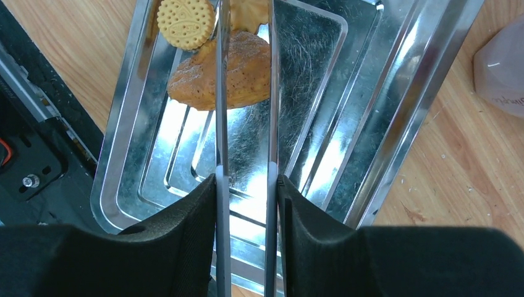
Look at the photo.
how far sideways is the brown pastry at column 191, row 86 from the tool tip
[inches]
left by 2in
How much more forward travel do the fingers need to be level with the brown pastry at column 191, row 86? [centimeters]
10cm
